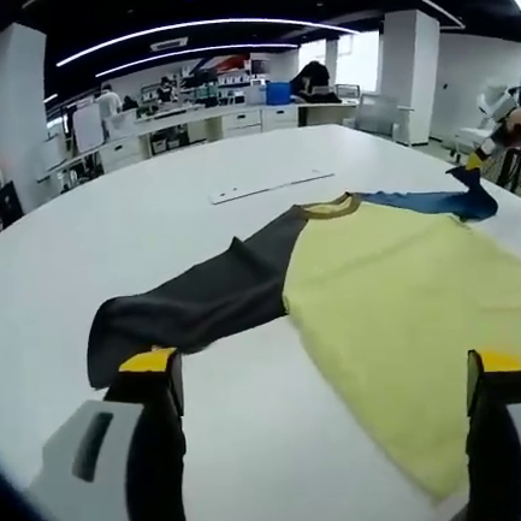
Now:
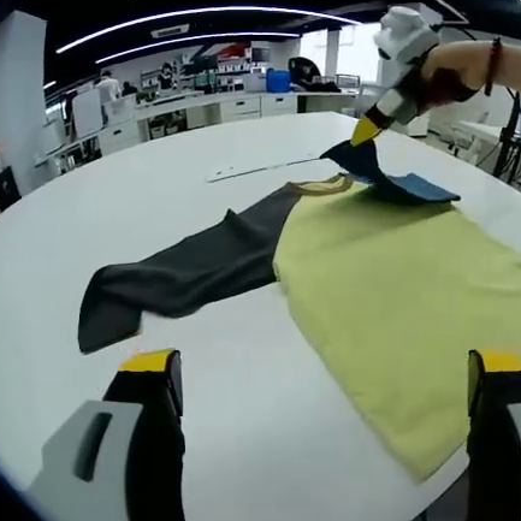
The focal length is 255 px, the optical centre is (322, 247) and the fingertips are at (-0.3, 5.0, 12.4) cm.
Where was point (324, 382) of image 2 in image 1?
[335, 409]
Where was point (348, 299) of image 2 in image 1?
[359, 328]
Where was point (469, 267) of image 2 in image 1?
[479, 285]
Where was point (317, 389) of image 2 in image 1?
[327, 415]
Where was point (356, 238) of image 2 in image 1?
[366, 263]
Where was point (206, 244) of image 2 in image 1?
[214, 275]
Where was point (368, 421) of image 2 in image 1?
[381, 446]
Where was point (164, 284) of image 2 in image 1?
[173, 318]
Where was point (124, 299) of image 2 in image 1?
[133, 333]
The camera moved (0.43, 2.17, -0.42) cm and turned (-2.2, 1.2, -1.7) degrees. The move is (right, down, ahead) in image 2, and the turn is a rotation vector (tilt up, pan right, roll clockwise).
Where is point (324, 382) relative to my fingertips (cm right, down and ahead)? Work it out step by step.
Same point in image 1: (335, 409)
Lens distortion: too large to triangulate
Depth by eye ≈ 18.4 cm
Right of the camera ≈ 0.2 cm
Down from the camera ≈ 10.8 cm
Offset = (right, down, depth) − fingertips = (0.2, 10.8, 18.4) − (-0.3, 5.0, 12.4) = (0.5, 5.8, 6.0) cm
Would the fingertips close on that exact spot? no
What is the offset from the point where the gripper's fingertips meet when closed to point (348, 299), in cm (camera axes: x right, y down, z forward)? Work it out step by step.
Same point in image 1: (359, 328)
Lens distortion: too large to triangulate
Depth by eye ≈ 25.3 cm
Right of the camera = (x − centre x) × depth / focal length = (348 − 322) × 25.3 / 255 = 2.6 cm
Down from the camera = (y − centre y) × depth / focal length = (299 − 247) × 25.3 / 255 = 5.2 cm
Offset = (right, down, depth) − fingertips = (2.6, 5.2, 25.3) − (-0.3, 5.0, 12.4) = (2.9, 0.2, 12.9) cm
Would the fingertips close on that exact spot? no
